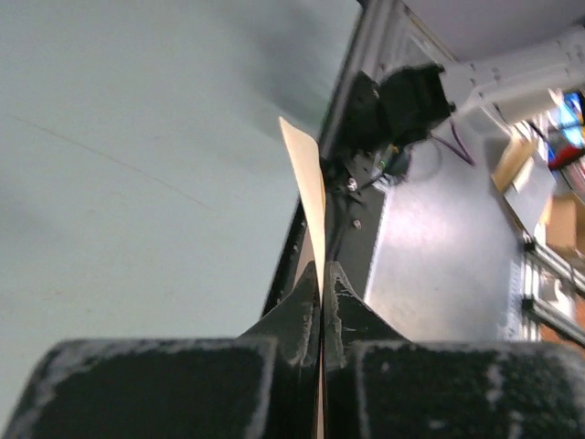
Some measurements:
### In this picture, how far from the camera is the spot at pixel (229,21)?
Approximately 0.490 metres.

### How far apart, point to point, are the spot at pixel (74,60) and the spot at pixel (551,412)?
Approximately 0.455 metres.

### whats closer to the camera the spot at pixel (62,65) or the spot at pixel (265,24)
The spot at pixel (62,65).

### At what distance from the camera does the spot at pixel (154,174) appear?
Approximately 0.408 metres.

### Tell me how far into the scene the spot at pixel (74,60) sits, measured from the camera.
Approximately 0.389 metres.

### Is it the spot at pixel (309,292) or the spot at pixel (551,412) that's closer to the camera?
The spot at pixel (551,412).

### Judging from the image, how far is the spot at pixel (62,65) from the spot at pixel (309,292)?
Approximately 0.385 metres.

